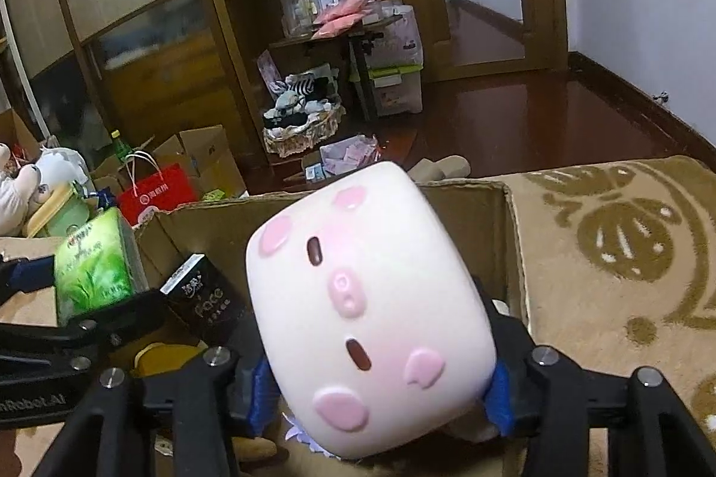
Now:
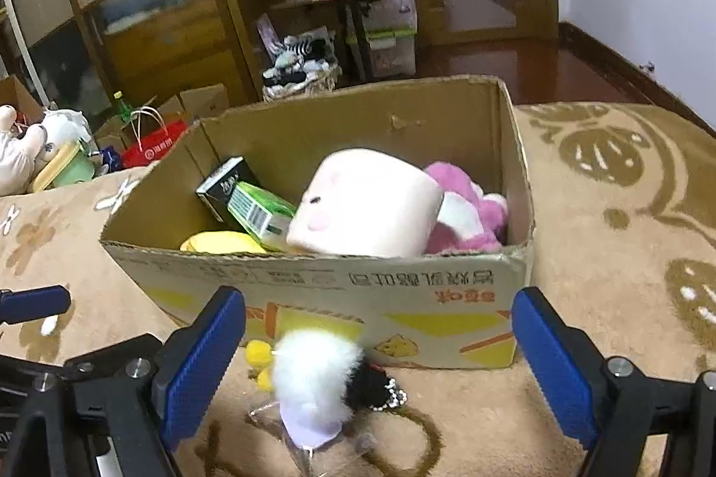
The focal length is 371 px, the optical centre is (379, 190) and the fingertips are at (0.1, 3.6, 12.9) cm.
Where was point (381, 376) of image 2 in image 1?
out of view
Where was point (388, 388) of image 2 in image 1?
out of view
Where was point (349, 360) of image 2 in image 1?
out of view
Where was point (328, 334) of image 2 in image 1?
out of view
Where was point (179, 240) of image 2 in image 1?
[137, 348]
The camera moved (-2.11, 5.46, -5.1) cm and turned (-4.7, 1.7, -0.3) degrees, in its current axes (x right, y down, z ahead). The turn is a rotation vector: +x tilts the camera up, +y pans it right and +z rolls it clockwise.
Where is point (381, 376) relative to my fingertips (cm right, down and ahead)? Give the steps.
Match in image 1: out of view, so can't triangulate
Estimated depth: about 18.3 cm
Right of the camera: about 0.1 cm
Down from the camera: about 10.1 cm
Offset = (right, down, depth) - fingertips = (0.1, 10.1, 18.3) - (0.1, 3.6, 12.9) = (0.0, 6.5, 5.4) cm
Is that point where the fingertips would close? no
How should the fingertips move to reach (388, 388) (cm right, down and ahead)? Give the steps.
Match in image 1: out of view, so can't triangulate
Estimated depth: about 18.1 cm
Right of the camera: about 0.5 cm
Down from the camera: about 10.8 cm
Offset = (right, down, depth) - fingertips = (0.5, 10.8, 18.1) - (0.1, 3.6, 12.9) = (0.4, 7.2, 5.2) cm
Is that point where the fingertips would close? no
